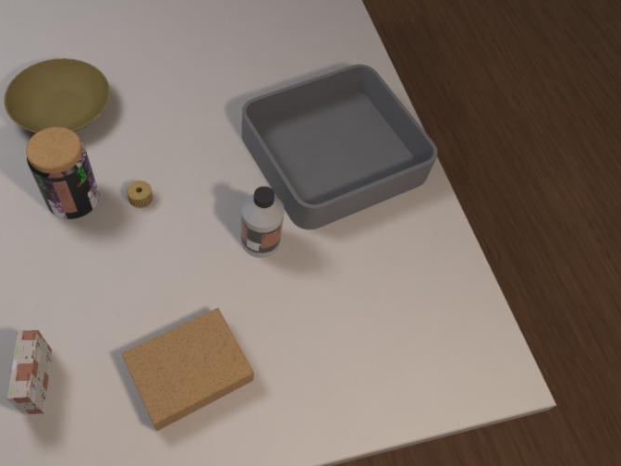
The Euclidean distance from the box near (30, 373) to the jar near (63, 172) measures 287 millimeters.
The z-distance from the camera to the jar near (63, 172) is 862 millimeters.
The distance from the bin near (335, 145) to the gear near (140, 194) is 357 millimeters.
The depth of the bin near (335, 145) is 1096 millimeters.
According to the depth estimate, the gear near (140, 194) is 971 millimeters from the camera.
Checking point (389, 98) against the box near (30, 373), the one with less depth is the box near (30, 373).
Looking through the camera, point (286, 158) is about 1069 millimeters away.
